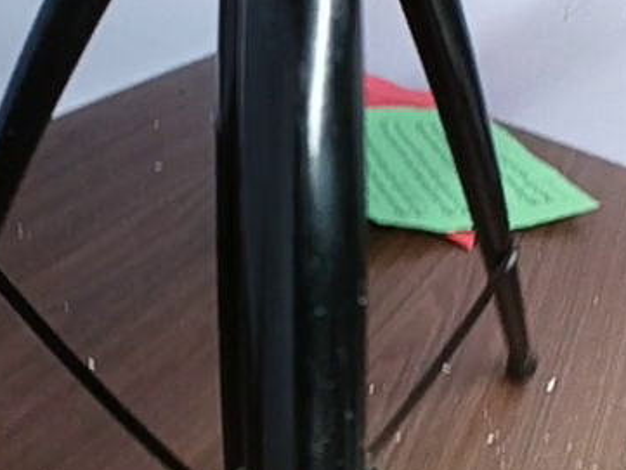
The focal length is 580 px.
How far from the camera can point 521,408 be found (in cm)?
31.5

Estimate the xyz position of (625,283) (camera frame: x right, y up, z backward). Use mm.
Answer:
(245, -41, -414)

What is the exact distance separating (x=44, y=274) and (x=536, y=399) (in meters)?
0.326

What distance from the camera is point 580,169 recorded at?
0.566 m

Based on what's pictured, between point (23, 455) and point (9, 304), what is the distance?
119 mm

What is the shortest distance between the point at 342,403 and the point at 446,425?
0.270 meters

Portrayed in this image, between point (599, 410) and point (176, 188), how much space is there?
1.167 ft

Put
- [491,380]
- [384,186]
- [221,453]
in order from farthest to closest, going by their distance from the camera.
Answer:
[384,186], [491,380], [221,453]

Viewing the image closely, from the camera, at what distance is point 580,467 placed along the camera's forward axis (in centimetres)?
28.1

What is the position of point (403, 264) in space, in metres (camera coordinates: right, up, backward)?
(0.065, -0.021, -0.415)

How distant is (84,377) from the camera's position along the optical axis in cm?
30.7

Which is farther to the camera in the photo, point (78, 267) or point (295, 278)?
point (78, 267)

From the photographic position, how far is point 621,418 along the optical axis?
30.8cm

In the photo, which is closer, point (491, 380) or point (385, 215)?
point (491, 380)

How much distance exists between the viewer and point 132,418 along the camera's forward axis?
0.289m

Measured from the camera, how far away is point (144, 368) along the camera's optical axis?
318 millimetres

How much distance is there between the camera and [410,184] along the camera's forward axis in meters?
0.498
